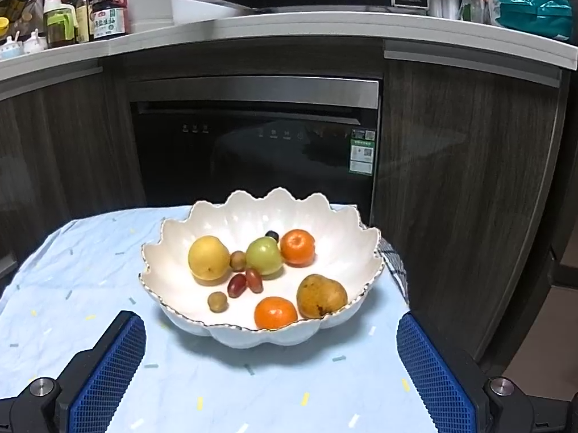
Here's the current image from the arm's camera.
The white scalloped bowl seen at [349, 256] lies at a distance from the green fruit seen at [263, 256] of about 11.1 centimeters.
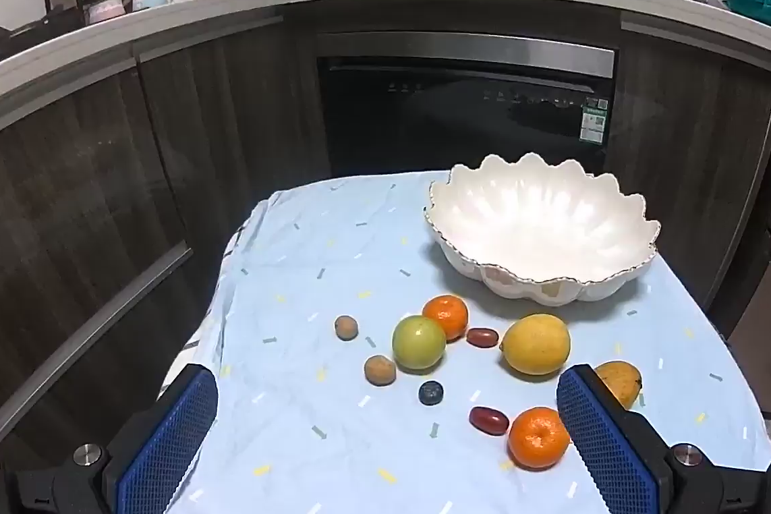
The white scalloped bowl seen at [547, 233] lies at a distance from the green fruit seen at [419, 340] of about 26.9 centimeters.
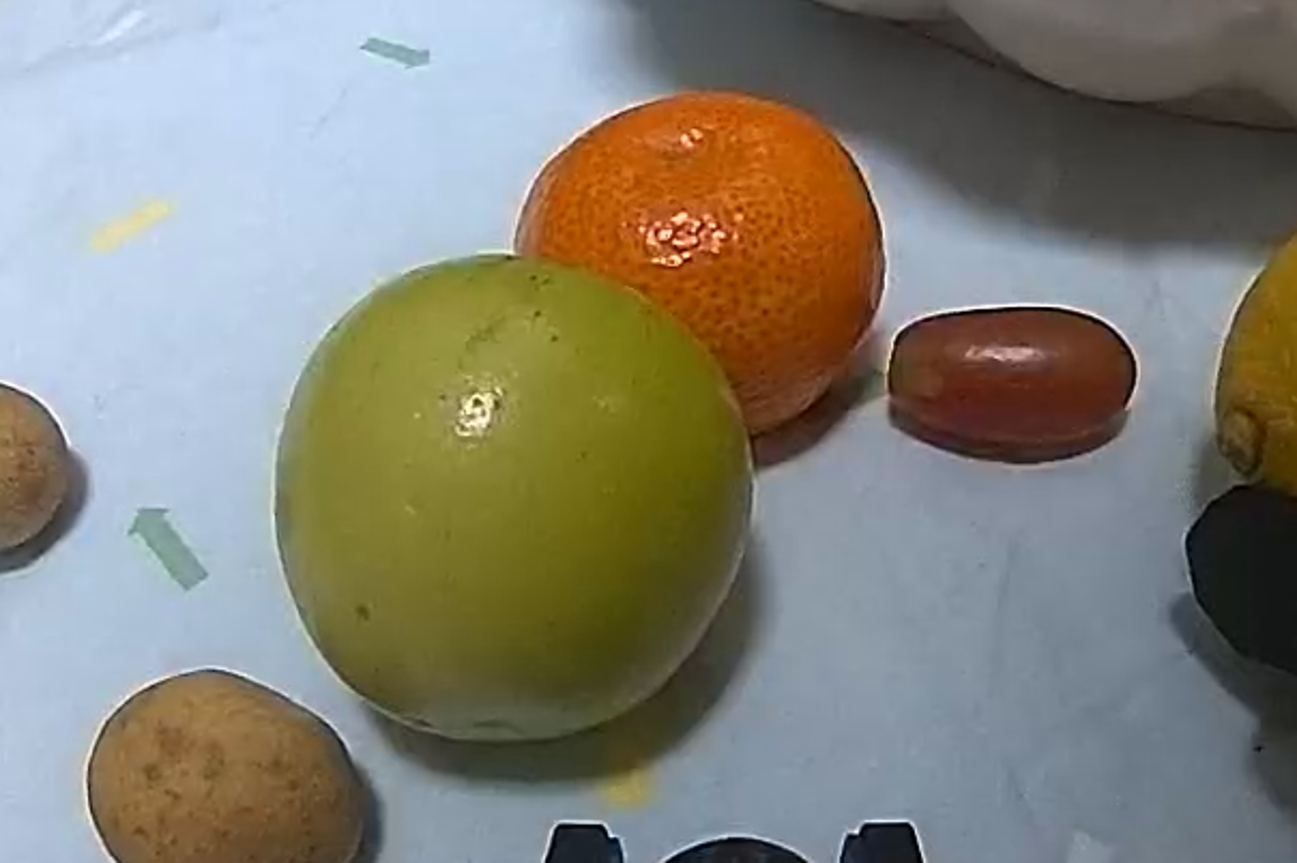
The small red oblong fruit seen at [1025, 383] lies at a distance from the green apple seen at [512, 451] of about 7.1 centimeters.
